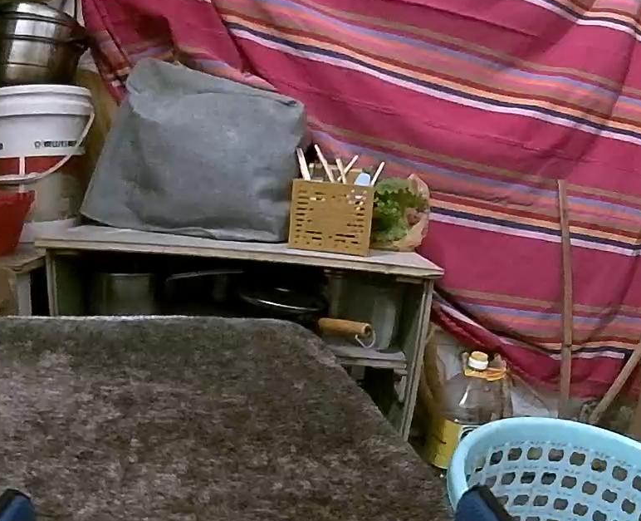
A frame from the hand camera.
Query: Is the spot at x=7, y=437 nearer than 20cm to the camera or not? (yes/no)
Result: no
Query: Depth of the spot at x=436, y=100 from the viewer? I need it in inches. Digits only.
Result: 50.8
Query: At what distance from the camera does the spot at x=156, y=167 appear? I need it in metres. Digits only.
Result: 1.004
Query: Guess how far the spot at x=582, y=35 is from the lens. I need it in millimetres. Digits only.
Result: 1308
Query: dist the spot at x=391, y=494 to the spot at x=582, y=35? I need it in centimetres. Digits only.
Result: 152.6
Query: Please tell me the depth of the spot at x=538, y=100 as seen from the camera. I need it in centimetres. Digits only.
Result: 131.9
